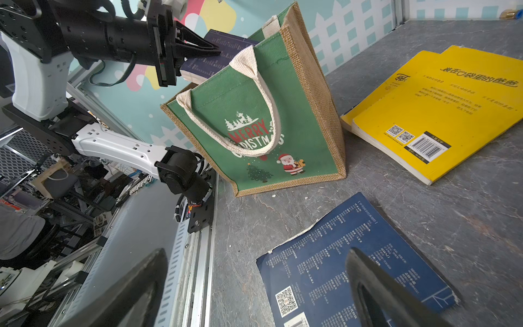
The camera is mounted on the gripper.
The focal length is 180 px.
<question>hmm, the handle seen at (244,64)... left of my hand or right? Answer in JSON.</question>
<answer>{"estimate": "left"}</answer>
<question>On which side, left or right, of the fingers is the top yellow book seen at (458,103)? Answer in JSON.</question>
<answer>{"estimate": "right"}</answer>
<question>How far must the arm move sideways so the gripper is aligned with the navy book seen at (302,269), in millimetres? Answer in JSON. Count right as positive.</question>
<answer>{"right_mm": 61}</answer>
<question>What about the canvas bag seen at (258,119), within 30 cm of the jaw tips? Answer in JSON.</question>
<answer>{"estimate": true}</answer>
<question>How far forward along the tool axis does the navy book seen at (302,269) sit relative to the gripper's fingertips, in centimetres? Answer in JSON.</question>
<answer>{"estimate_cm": 9.7}</answer>
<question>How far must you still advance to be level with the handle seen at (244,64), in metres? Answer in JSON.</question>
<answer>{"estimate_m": 0.195}</answer>
